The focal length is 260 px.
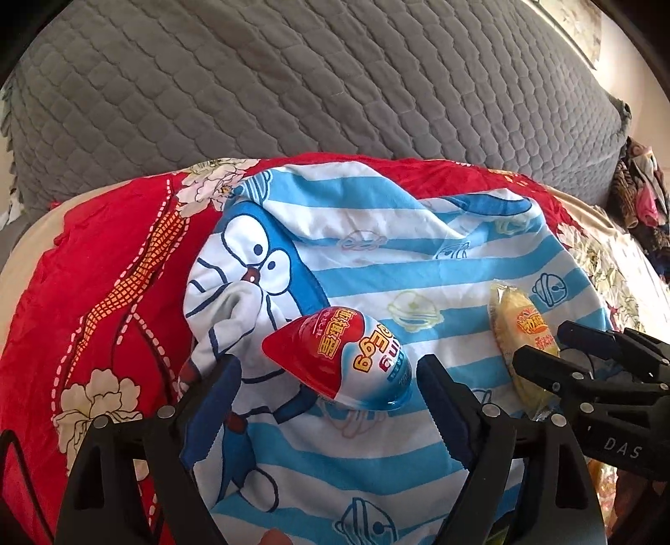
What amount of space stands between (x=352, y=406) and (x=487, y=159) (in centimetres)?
57.3

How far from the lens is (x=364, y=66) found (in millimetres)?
289

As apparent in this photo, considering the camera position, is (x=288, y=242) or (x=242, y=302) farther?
(x=288, y=242)

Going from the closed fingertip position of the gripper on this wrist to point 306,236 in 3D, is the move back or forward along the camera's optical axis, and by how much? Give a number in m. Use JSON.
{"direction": "forward", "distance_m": 0.040}

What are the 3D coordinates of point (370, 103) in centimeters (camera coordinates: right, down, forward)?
(6.2, -29.1, 33.4)

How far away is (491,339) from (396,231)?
0.342ft

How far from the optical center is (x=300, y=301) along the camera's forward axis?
178 mm

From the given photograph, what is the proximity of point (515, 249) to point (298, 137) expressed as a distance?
33.6cm

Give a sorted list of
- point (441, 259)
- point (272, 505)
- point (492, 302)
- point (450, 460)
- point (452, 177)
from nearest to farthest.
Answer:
point (272, 505), point (450, 460), point (492, 302), point (441, 259), point (452, 177)

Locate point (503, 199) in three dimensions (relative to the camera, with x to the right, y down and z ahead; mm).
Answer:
(143, -72, 171)

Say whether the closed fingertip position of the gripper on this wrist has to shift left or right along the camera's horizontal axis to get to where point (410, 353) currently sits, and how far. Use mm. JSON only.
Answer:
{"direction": "right", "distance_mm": 49}

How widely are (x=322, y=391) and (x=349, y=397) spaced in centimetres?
1.2

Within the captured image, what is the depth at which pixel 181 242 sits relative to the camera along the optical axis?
192mm

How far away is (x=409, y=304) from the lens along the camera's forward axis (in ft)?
0.581

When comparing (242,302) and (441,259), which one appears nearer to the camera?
(242,302)

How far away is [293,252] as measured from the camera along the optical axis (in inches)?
7.28

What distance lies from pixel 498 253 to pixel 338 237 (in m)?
0.157

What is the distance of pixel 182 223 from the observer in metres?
0.207

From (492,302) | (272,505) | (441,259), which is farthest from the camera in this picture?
(441,259)

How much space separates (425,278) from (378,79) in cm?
34.3

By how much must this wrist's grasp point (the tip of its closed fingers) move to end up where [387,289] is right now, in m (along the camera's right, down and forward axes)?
(0.040, -0.033, 0.053)

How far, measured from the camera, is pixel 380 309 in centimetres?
17.5

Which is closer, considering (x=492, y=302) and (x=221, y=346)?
(x=221, y=346)

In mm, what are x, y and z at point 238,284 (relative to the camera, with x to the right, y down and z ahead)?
(-46, -1, 123)

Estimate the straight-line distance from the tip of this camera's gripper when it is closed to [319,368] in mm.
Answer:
25

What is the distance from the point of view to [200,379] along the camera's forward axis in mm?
93

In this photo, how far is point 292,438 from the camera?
11.7 centimetres
